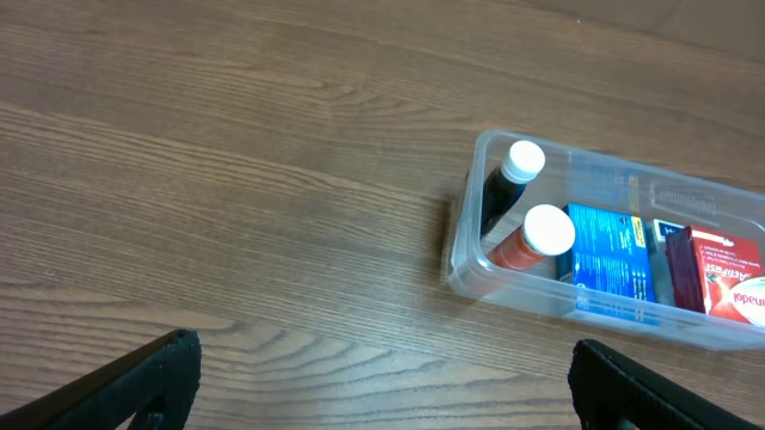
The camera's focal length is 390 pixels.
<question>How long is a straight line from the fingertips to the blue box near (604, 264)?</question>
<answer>Approximately 347 millimetres</answer>
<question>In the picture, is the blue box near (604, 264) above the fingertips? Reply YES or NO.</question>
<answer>YES</answer>
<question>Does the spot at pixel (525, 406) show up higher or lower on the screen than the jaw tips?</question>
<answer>Lower</answer>
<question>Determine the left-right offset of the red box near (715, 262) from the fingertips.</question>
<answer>287 millimetres right</answer>
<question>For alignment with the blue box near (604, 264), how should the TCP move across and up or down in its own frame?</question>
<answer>211 millimetres right and 132 millimetres down</answer>
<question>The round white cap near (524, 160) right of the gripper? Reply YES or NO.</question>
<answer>YES</answer>
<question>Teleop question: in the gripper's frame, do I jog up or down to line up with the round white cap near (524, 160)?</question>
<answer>Down</answer>
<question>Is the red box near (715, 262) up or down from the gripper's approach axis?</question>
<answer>Down</answer>
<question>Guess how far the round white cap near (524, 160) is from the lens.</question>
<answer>Approximately 303 millimetres</answer>
